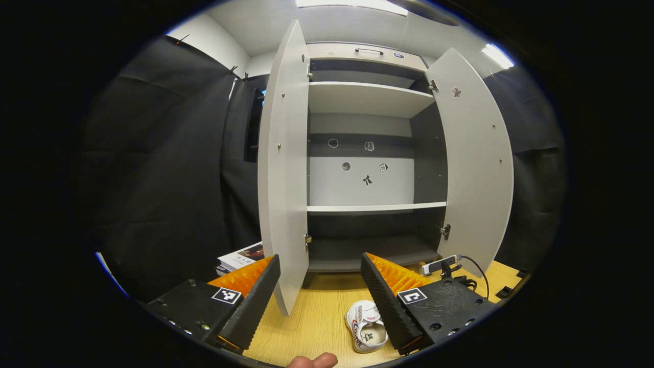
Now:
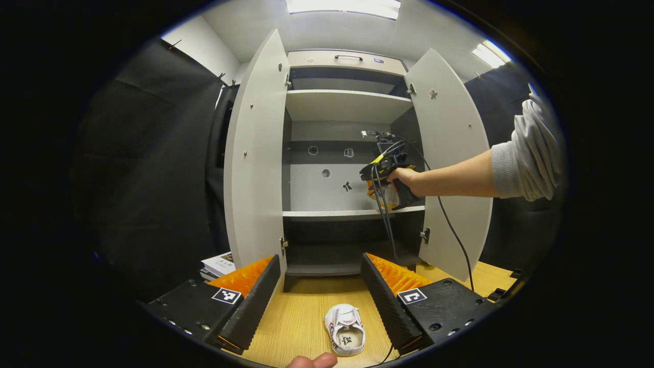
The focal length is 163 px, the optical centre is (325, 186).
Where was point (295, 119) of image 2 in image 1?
[314, 111]
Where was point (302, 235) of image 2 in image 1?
[322, 230]
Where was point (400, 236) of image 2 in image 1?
[420, 232]
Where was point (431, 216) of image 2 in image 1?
[452, 213]
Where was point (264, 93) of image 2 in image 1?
[291, 83]
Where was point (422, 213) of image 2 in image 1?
[443, 209]
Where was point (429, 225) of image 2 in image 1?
[449, 221]
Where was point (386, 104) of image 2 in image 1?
[407, 98]
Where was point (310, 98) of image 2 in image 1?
[332, 90]
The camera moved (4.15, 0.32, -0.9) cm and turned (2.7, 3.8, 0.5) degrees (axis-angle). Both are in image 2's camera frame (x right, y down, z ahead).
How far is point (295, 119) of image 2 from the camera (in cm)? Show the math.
In image 1: (314, 111)
Lens distortion: too large to triangulate
Depth by eye: about 68.0 cm
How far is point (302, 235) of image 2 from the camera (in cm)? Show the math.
In image 1: (322, 230)
Lens distortion: too large to triangulate
Depth by eye: about 65.6 cm
